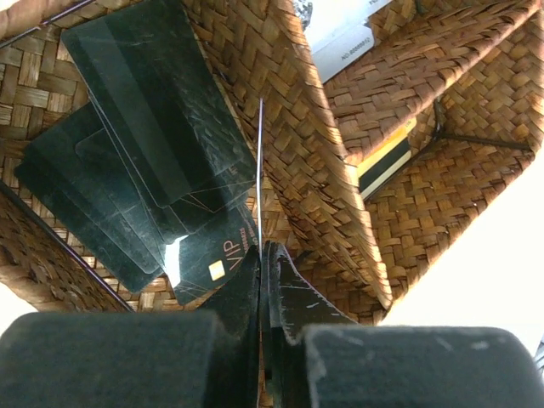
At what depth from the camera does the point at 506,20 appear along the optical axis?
0.600 ft

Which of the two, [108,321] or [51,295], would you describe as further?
[51,295]

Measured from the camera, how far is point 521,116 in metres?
0.234

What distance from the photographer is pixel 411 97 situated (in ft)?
0.546

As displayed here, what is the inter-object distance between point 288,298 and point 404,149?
219 mm

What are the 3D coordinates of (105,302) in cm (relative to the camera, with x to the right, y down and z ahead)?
(-7.6, 4.5, 16.5)

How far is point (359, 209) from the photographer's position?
15.8cm

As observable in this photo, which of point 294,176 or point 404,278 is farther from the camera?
point 404,278

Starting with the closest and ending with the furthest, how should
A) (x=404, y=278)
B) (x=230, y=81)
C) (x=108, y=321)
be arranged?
(x=108, y=321), (x=230, y=81), (x=404, y=278)

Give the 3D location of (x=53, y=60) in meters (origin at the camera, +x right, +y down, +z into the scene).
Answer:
(-0.088, -0.058, 0.146)

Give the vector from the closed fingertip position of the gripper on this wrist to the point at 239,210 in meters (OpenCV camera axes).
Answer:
(-0.017, -0.016, 0.065)

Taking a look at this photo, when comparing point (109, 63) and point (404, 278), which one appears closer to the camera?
point (109, 63)

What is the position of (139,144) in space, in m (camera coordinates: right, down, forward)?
(-0.062, -0.028, 0.172)

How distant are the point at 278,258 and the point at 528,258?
0.524 meters

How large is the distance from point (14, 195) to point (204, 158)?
8.5cm

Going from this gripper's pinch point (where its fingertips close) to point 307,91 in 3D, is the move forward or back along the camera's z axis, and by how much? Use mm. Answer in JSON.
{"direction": "back", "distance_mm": 20}

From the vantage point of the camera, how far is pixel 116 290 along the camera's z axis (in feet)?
0.622

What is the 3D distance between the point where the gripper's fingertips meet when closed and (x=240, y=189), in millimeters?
69

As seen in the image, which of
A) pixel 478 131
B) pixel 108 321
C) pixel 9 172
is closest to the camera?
pixel 108 321

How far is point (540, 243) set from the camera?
1.705 ft

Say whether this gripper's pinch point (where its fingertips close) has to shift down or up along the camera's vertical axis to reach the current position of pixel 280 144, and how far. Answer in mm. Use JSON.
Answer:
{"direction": "up", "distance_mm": 48}

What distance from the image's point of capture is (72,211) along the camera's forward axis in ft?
0.546

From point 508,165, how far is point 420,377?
25.4cm

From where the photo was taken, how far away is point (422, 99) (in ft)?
0.526

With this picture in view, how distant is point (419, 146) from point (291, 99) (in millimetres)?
184

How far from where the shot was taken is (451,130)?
0.284 metres

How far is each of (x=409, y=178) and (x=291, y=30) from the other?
190 millimetres
